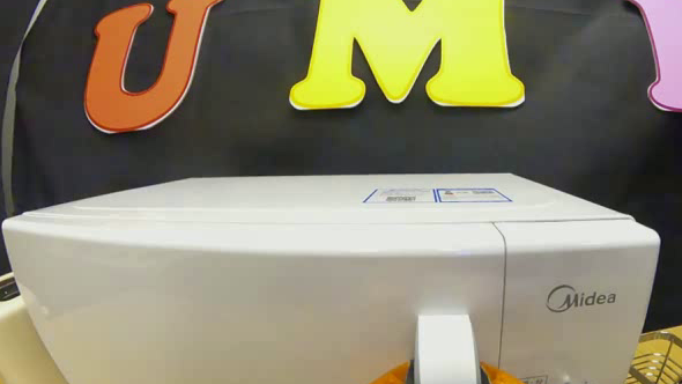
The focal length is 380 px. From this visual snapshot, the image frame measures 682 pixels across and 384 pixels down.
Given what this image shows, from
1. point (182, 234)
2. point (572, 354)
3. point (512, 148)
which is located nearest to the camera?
point (572, 354)

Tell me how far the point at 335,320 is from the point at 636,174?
1.842 ft

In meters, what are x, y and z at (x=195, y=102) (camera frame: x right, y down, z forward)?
(-0.247, -0.162, 0.561)

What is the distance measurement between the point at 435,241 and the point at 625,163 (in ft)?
1.72

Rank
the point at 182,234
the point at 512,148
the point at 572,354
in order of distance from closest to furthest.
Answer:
the point at 572,354, the point at 182,234, the point at 512,148

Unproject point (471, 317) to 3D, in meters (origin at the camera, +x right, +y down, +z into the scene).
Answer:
(0.046, 0.054, 0.124)

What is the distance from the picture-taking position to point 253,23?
549 mm

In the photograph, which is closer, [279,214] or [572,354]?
[572,354]

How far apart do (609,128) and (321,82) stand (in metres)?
0.46

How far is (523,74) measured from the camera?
49.2 cm

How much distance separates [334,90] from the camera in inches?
21.35

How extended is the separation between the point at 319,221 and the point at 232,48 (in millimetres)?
518

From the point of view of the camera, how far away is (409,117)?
0.53 m

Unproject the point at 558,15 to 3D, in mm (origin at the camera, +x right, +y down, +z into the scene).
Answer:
(328, -343, 467)

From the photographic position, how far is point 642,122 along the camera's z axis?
0.43 metres

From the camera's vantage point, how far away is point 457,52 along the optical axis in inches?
20.05

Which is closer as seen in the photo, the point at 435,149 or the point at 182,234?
the point at 182,234

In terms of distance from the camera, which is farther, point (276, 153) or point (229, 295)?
point (276, 153)

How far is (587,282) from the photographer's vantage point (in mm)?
112

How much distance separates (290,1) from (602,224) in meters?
0.60

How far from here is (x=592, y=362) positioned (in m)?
0.11

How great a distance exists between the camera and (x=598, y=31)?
45.0 cm

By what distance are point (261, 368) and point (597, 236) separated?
159mm
